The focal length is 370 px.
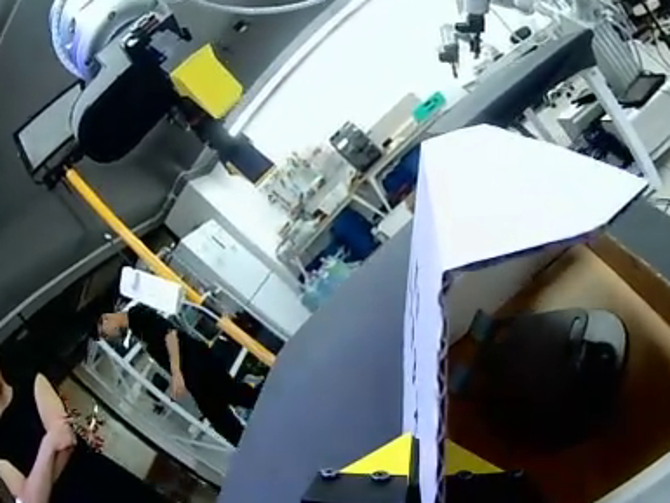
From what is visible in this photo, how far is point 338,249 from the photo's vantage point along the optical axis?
484.6cm

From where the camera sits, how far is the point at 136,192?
4409 millimetres

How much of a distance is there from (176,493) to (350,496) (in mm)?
4645

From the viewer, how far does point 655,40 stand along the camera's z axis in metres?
2.060

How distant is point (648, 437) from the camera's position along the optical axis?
0.289ft

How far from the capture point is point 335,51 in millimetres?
4422

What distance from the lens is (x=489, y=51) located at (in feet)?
12.291

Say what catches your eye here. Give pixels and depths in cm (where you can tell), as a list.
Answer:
- lid (491, 201)
- dark metal phone stand (552, 366): 16.1 cm

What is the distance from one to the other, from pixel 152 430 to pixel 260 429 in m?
3.089

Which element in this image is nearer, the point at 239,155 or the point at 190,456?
the point at 239,155

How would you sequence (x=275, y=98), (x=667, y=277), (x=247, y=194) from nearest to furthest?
(x=667, y=277) → (x=275, y=98) → (x=247, y=194)

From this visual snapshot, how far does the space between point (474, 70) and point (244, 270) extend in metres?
3.688

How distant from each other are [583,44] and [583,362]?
1374mm

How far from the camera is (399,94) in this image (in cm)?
443.6

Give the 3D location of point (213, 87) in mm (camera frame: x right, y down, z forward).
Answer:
(-64, -82, 165)

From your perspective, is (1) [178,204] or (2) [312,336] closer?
(2) [312,336]

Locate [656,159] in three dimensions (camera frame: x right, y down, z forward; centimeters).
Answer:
(142.2, -50.6, 117.7)

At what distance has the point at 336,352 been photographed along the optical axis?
0.486 m
